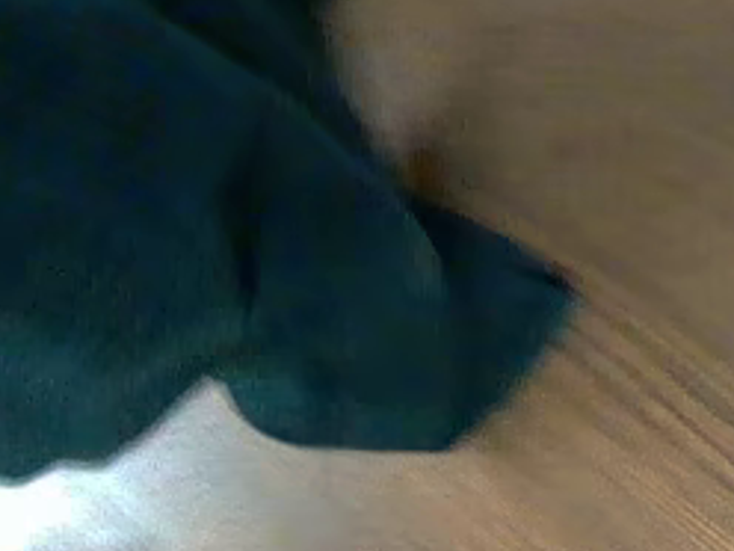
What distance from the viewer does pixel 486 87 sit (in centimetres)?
43.9

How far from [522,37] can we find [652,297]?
0.14 m

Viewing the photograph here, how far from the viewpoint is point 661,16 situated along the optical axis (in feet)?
1.36

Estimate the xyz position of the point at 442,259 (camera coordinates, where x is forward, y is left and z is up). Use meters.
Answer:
(0.417, -0.034, 0.007)

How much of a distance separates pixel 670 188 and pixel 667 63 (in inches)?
2.21

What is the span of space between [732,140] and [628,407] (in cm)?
12.0

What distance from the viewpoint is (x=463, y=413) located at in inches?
15.69

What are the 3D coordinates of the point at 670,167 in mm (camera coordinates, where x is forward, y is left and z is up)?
(397, -128, 46)

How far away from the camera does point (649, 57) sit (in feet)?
1.35

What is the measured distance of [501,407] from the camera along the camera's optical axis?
0.40 m

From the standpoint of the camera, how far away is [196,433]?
452mm

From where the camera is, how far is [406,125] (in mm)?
450

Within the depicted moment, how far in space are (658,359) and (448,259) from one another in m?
0.10

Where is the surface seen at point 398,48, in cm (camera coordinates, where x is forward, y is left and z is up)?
(46.1, -1.7, 10.4)

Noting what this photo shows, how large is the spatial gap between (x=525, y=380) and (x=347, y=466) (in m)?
0.09

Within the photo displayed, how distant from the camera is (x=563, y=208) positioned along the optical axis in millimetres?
411

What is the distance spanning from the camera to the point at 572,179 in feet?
1.35
